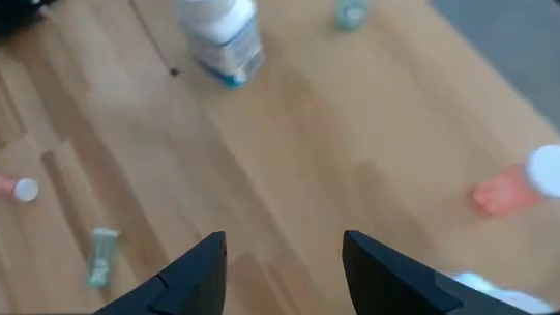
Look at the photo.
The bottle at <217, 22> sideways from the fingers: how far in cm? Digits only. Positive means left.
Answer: +3
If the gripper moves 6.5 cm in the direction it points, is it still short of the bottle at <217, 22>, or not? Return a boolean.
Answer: true
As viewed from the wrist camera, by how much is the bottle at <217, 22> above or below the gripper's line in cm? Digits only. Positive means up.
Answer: +8
